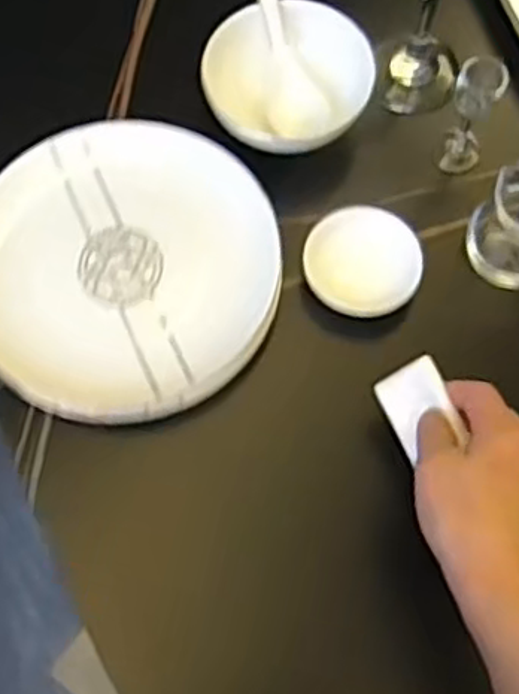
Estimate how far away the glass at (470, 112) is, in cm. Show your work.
Endpoints: (493, 57), (444, 174)
Physical size ≈ 8.4 cm
Size in the image = √((493 - 444)² + (174 - 57)²) = 127 px
Focal length ≈ 890 px
Depth = focal length × physical size / size in the image = 890 × 8.4 / 127 = 58.9 cm
